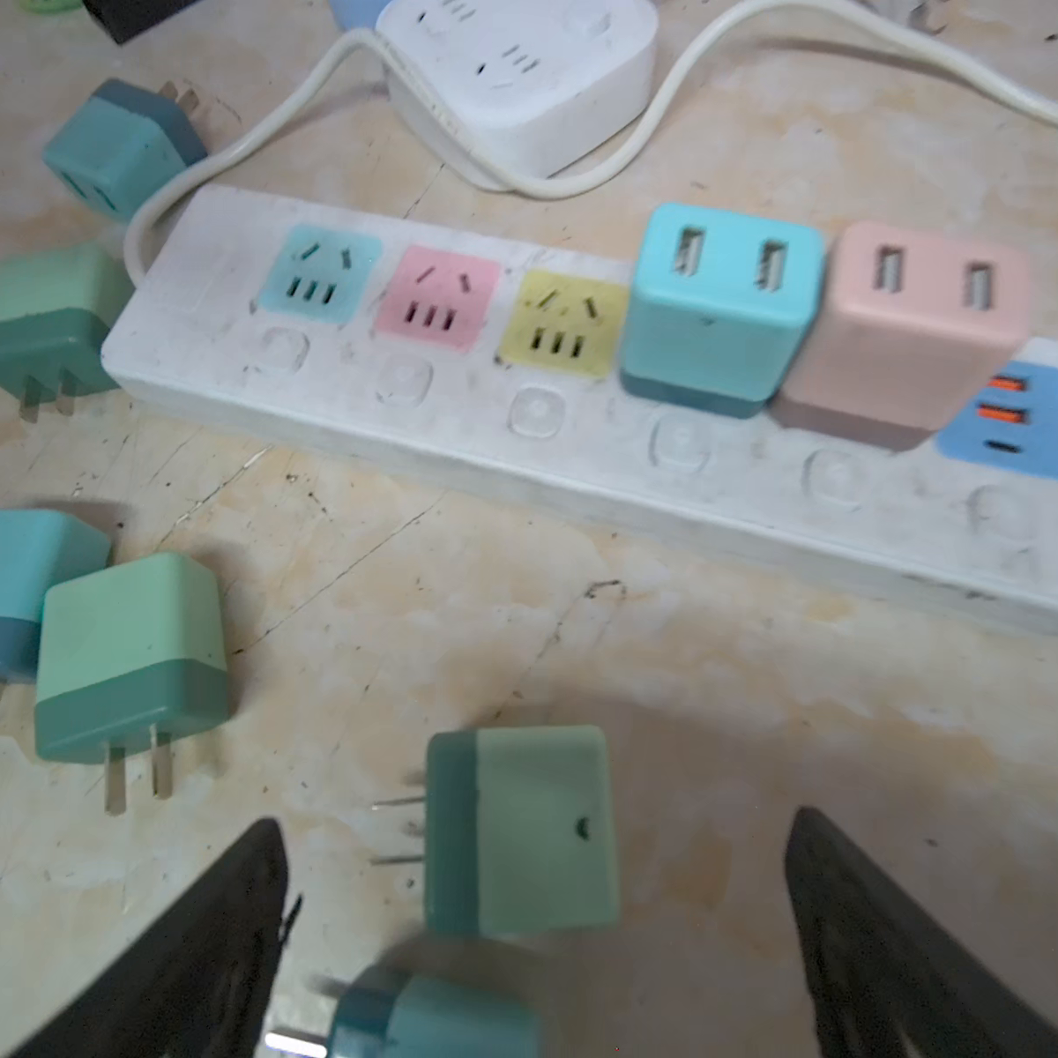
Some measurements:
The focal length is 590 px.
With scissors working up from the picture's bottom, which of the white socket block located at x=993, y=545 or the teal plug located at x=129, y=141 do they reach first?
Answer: the white socket block
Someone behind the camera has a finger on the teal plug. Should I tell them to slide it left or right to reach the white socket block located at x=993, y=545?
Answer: right
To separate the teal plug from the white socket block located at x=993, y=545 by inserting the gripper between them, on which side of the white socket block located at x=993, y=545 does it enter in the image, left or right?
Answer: left
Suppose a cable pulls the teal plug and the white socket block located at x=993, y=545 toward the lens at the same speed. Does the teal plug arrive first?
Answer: no
